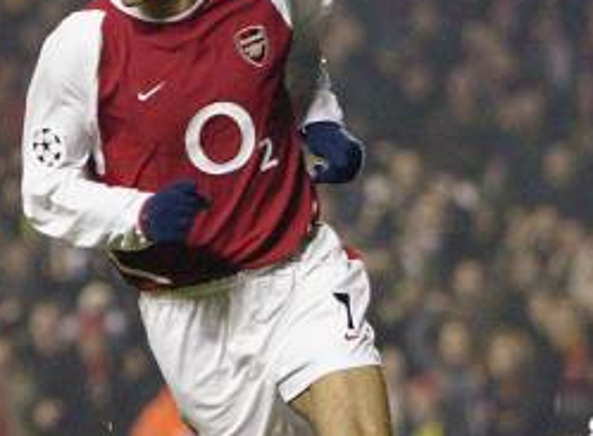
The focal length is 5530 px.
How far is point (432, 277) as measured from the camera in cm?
3749

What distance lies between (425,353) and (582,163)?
3.35 meters

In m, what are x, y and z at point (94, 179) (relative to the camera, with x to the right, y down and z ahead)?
(-0.49, -0.09, 13.28)

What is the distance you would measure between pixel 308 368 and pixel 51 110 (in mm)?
852

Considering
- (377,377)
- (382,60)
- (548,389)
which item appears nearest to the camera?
(377,377)

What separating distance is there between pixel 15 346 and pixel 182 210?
2574cm

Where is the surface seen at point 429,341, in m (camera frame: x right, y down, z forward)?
(0.88, 0.82, 36.64)

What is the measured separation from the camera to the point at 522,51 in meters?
42.4

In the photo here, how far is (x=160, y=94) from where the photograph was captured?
13124 millimetres

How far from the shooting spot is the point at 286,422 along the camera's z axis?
523 inches

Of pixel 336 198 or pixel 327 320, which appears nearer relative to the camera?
pixel 327 320

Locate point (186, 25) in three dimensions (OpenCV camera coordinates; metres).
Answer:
(-0.26, -0.46, 13.30)

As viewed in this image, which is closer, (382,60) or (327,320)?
(327,320)

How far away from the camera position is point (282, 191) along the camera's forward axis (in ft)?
43.8

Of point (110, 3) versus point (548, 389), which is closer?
point (110, 3)

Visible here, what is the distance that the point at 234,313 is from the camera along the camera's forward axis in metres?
13.2

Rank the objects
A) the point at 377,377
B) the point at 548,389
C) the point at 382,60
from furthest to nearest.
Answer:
the point at 382,60 → the point at 548,389 → the point at 377,377

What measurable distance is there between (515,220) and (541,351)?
9.57 feet

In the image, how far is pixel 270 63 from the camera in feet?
43.9

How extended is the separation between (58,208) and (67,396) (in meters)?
24.7

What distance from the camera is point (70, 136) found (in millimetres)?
12988

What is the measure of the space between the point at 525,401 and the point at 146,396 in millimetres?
3126

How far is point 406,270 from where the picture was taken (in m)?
37.7
